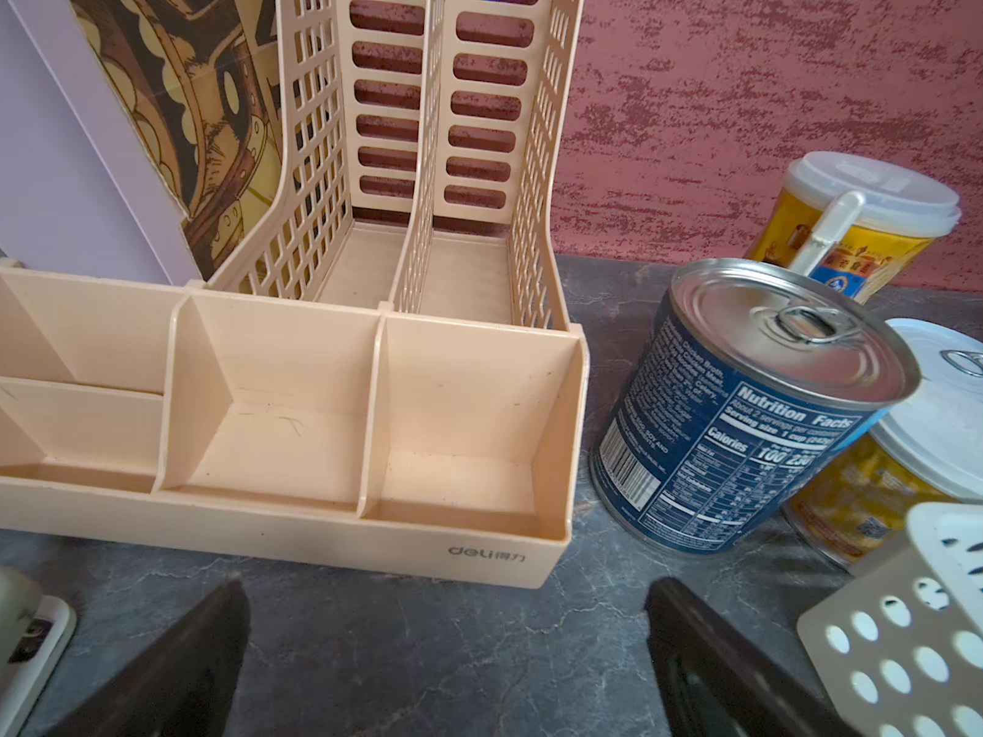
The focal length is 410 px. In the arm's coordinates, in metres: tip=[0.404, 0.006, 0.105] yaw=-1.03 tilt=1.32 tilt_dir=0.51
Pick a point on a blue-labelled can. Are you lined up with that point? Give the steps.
Blue-labelled can: at (772, 372)
Where the gripper would land if it went straight down: (424, 706)
Gap right in the image ~ 0.111 m
Gap up in the image ~ 0.066 m
Image right, in the arm's axes = (cos(yaw), sin(yaw)) = (cos(-1.03), sin(-1.03)) = (0.515, -0.857)
Image up, in the arm's axes = (-sin(yaw), cos(yaw)) = (0.857, 0.515)
Move = gap right * image right + gap up * image up = 0.111 * (0.515, -0.857) + 0.066 * (0.857, 0.515) = (0.114, -0.061) m
Goal = tip + move = (0.404, 0.006) + (0.114, -0.061) = (0.518, -0.055) m
Length of the move = sqrt(0.114**2 + (-0.061)**2) = 0.129 m
Lined up (within 0.02 m)? 0.129 >= 0.02, so no
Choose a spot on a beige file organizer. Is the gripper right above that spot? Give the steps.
Beige file organizer: at (80, 423)
Where the gripper would land if it went straight down: (424, 706)
Gap right in the image ~ -0.154 m
Gap up in the image ~ 0.081 m
Image right, in the arm's axes = (cos(yaw), sin(yaw)) = (cos(-1.03), sin(-1.03)) = (0.515, -0.857)
Image up, in the arm's axes = (-sin(yaw), cos(yaw)) = (0.857, 0.515)
Move = gap right * image right + gap up * image up = -0.154 * (0.515, -0.857) + 0.081 * (0.857, 0.515) = (-0.010, 0.174) m
Goal = tip + move = (0.404, 0.006) + (-0.010, 0.174) = (0.394, 0.180) m
Length of the move = sqrt((-0.010)**2 + 0.174**2) = 0.174 m
Lined up (within 0.02 m)? 0.174 >= 0.02, so no
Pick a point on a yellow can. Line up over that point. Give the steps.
Yellow can: at (912, 213)
Where the gripper would land if it went straight down: (424, 706)
Gap right in the image ~ 0.193 m
Gap up in the image ~ 0.130 m
Image right, in the arm's axes = (cos(yaw), sin(yaw)) = (cos(-1.03), sin(-1.03)) = (0.515, -0.857)
Image up, in the arm's axes = (-sin(yaw), cos(yaw)) = (0.857, 0.515)
Move = gap right * image right + gap up * image up = 0.193 * (0.515, -0.857) + 0.130 * (0.857, 0.515) = (0.211, -0.098) m
Goal = tip + move = (0.404, 0.006) + (0.211, -0.098) = (0.615, -0.092) m
Length of the move = sqrt(0.211**2 + (-0.098)**2) = 0.233 m
Lined up before the move (within 0.02 m)? 0.233 >= 0.02, so no
